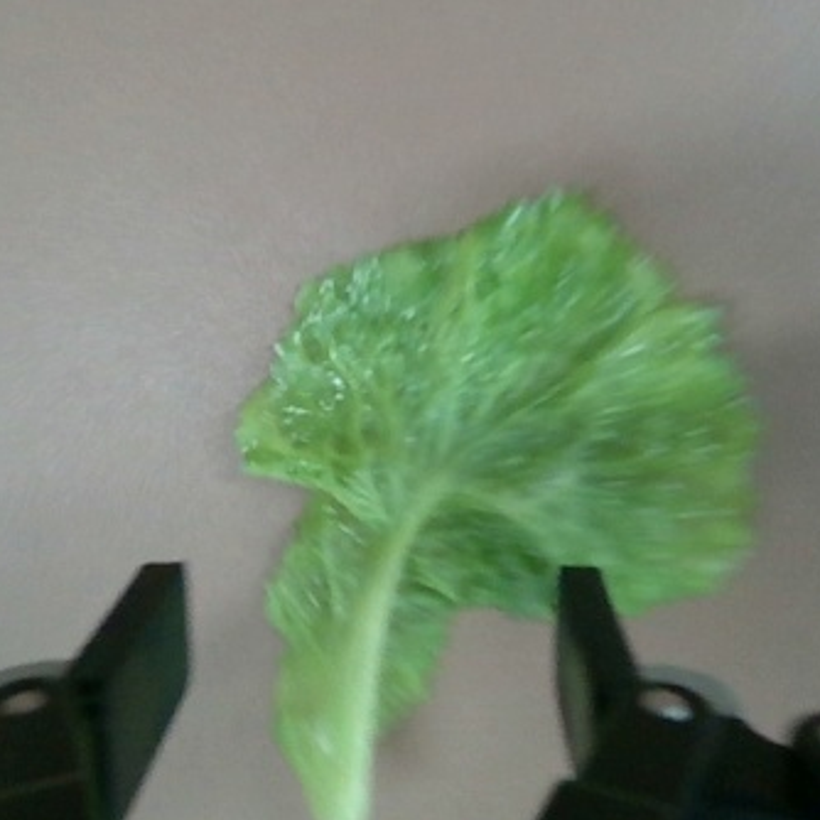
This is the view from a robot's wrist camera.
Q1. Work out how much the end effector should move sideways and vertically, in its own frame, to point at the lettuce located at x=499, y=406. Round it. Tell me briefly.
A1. Go 3 centimeters right and 2 centimeters up.

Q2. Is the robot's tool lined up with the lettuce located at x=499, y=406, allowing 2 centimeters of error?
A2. nope

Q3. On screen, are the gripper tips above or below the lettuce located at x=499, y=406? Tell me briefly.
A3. The gripper tips appear below the lettuce located at x=499, y=406 in the image.

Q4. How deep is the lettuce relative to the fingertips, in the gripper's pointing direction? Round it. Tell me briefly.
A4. That'd be 9 centimeters.

